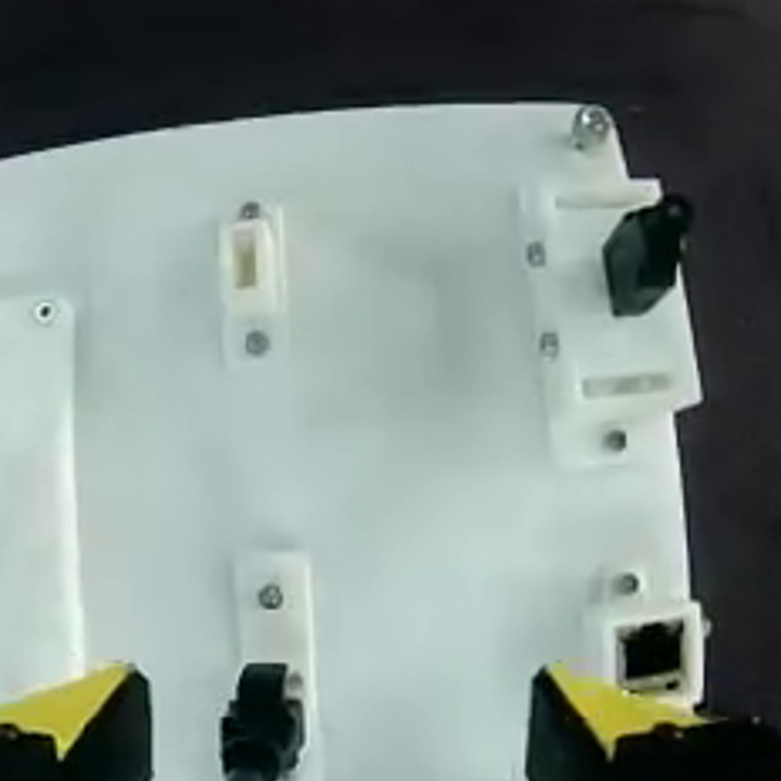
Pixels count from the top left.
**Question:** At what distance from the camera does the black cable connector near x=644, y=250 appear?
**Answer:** 11.5 cm

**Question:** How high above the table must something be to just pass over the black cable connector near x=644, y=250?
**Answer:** 6.1 cm

